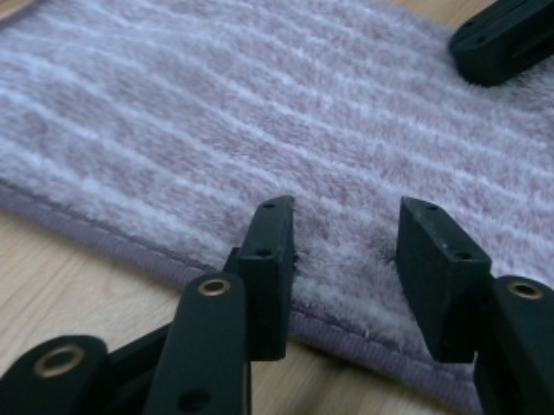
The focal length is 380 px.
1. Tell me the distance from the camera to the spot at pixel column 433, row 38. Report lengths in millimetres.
Approximately 157 mm
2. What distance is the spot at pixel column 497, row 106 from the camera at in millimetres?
Approximately 139 mm
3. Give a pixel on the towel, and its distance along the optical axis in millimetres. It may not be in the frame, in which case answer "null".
column 289, row 113, 134 mm
